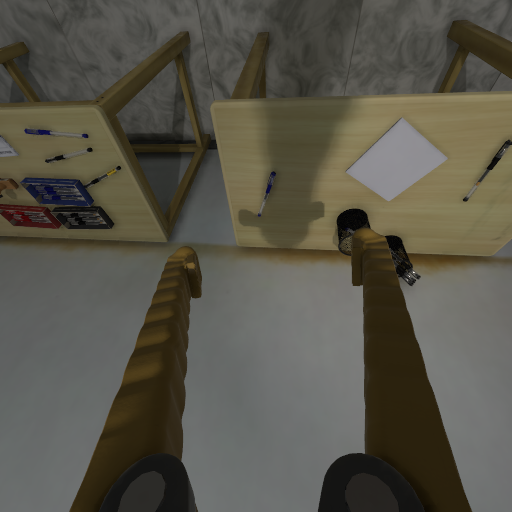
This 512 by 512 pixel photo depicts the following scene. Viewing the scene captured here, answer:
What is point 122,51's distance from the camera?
3.477ft

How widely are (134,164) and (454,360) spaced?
96.7cm

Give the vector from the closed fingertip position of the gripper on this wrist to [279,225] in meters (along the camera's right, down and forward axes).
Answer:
(0.055, -0.094, 0.510)

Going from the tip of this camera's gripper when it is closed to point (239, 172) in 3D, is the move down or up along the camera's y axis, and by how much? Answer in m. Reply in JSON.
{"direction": "up", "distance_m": 0.210}

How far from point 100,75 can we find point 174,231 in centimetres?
88.5

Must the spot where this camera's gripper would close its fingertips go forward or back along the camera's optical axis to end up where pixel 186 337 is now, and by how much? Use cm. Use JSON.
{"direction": "back", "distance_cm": 9.5}

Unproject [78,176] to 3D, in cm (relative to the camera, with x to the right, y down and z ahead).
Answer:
(-50.0, -22.4, 68.8)

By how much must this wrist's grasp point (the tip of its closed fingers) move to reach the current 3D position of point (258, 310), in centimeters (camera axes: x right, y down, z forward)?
(-0.9, 15.6, 47.3)

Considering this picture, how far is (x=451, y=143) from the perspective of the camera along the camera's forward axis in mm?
505

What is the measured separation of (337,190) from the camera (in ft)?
2.05

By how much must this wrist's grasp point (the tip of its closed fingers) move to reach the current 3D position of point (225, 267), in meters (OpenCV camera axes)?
(-0.117, 0.037, 0.575)

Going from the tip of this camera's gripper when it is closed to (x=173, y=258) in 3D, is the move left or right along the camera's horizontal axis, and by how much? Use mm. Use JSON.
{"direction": "left", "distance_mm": 89}

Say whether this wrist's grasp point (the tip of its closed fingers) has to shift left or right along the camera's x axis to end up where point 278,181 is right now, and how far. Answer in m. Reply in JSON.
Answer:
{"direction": "right", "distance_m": 0.041}

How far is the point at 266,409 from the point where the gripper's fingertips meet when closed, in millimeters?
474

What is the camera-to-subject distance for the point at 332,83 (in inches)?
42.20

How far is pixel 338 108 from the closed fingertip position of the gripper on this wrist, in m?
0.40

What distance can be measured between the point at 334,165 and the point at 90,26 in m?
1.21

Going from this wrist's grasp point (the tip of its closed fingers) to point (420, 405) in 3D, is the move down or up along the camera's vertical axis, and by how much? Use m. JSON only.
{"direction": "down", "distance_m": 0.038}

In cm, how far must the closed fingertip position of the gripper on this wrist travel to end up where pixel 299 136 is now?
39.8

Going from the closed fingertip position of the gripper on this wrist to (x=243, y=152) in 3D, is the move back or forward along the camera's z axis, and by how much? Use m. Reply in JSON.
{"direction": "forward", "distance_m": 0.335}
